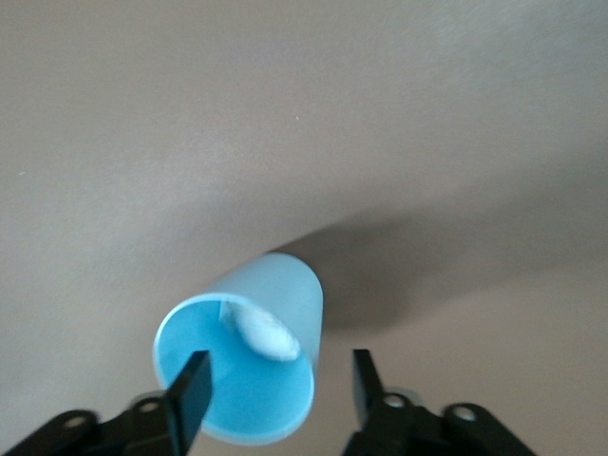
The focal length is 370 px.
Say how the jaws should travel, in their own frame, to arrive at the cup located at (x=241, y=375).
2.3 centimetres left, 2.2 centimetres down, 2.9 centimetres forward

